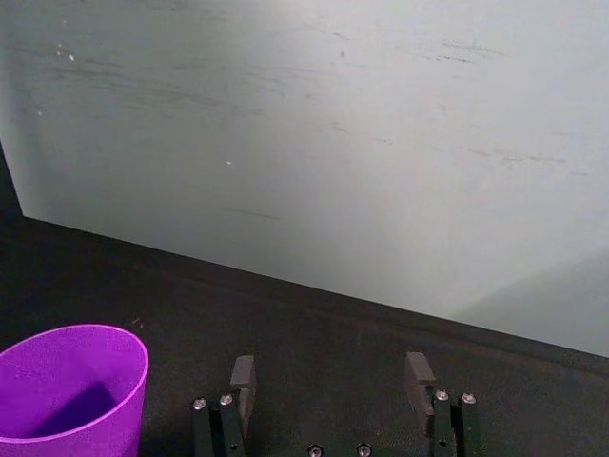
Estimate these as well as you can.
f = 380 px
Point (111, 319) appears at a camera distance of 32.1 cm.
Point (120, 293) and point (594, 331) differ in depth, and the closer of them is point (120, 293).
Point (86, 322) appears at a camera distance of 31.4 cm.
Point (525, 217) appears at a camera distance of 62.2 cm.
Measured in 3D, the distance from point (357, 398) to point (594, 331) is 61.1 cm.
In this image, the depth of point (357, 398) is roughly 28.7 cm.
